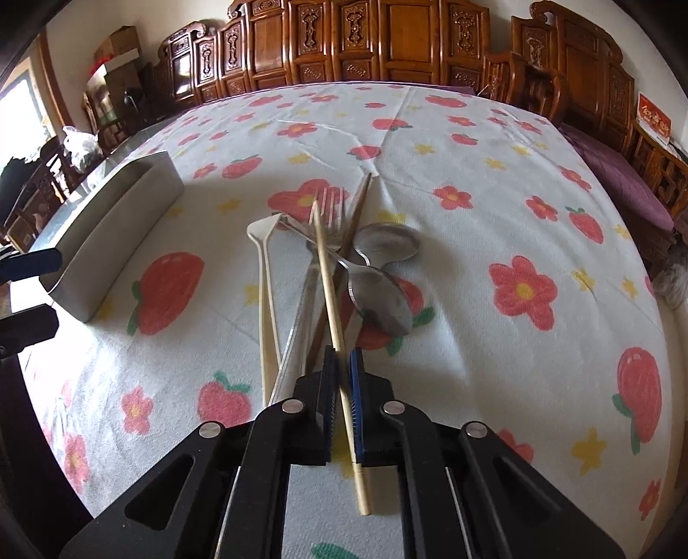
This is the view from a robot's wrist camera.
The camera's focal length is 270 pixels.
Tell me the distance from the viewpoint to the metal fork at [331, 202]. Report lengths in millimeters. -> It's roughly 208 millimeters from the lens.
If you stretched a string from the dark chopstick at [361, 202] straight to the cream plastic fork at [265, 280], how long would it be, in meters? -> Roughly 0.098 meters in a straight line.
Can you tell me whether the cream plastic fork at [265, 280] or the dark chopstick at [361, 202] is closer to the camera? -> Going with the cream plastic fork.
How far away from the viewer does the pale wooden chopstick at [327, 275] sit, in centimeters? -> Somewhere near 15.0 centimeters.
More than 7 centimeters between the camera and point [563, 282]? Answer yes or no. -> Yes.
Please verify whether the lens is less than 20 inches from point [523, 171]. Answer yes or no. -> Yes.
